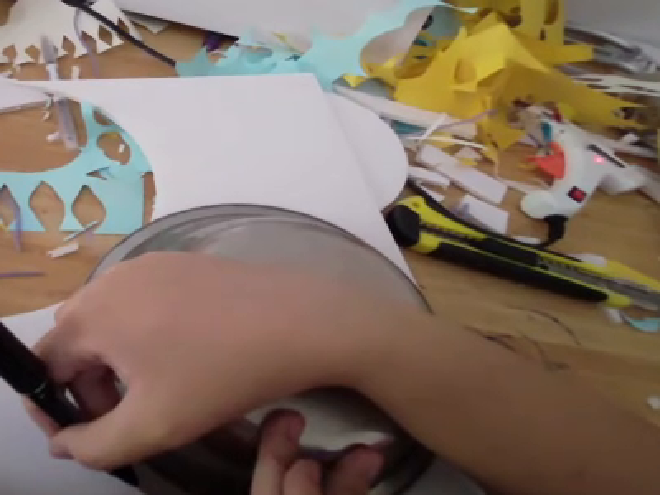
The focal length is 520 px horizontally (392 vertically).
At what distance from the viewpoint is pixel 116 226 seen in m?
0.28

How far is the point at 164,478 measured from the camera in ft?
0.76

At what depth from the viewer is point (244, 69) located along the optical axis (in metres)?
0.35

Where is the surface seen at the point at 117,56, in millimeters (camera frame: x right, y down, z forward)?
(-153, -188, 344)

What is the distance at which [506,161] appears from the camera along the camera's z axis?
0.43 m

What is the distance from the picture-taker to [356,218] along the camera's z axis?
0.33m

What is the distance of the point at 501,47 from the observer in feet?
1.26

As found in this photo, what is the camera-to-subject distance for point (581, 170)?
41.9cm

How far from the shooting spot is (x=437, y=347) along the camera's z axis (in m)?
0.19

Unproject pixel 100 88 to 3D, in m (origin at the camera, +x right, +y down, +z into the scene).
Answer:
(-0.147, -0.137, 0.305)

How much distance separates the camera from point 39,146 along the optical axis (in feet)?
0.93
